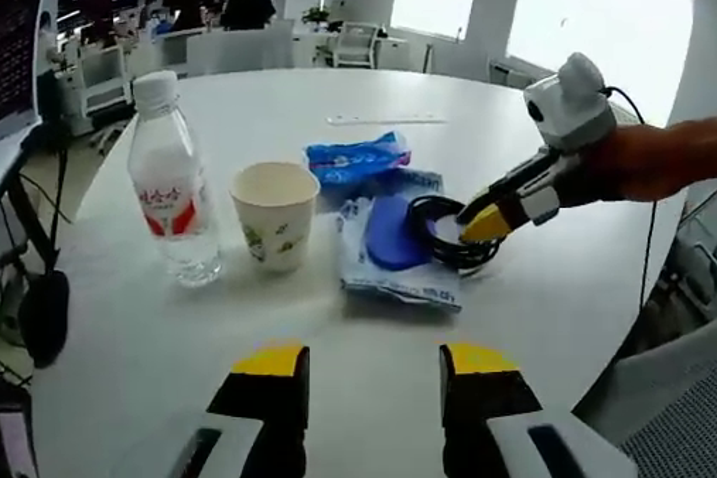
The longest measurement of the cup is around 9.4 cm.
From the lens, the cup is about 25.4 cm away.
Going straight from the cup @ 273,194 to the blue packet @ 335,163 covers 12.8 cm.
